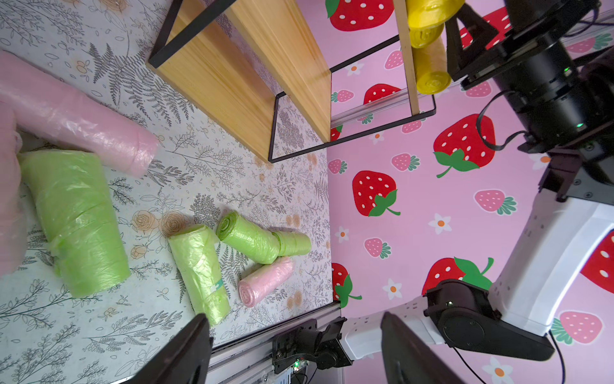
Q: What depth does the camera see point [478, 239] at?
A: 617 mm.
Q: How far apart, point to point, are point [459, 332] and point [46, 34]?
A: 633 mm.
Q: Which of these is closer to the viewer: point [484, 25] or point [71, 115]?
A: Point [71, 115].
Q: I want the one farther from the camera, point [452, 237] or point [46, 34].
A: Point [452, 237].
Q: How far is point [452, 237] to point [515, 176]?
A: 226 mm.
